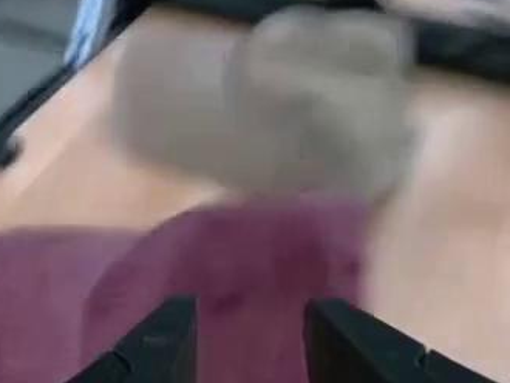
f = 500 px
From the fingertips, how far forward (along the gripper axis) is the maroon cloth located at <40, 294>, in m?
It's 0.092 m.
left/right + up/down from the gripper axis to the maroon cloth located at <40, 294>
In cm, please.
The gripper should go 8.0 cm to the left and 4.8 cm down.
